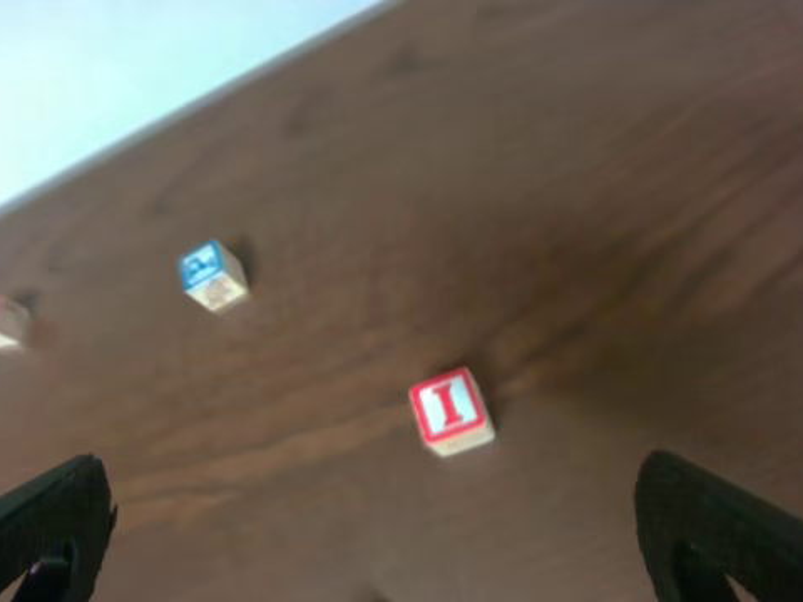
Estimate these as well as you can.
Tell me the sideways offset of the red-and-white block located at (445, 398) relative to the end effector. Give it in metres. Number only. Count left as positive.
-0.037
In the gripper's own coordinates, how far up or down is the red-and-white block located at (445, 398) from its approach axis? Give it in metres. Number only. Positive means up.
-0.077
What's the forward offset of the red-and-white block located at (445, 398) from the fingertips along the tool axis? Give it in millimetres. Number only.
140
